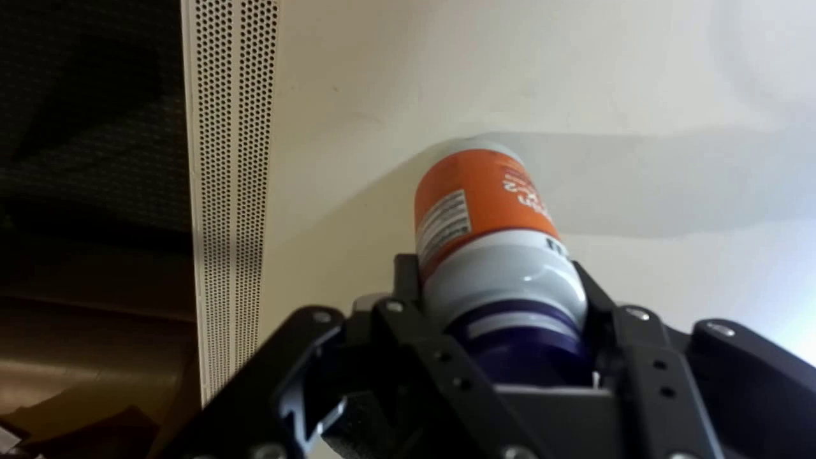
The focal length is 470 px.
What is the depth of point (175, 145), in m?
1.09
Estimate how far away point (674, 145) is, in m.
0.20
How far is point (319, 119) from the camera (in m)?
0.20
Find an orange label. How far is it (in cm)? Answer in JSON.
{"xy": [495, 191], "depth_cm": 16.2}
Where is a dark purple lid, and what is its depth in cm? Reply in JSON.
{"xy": [532, 347], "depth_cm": 11.7}
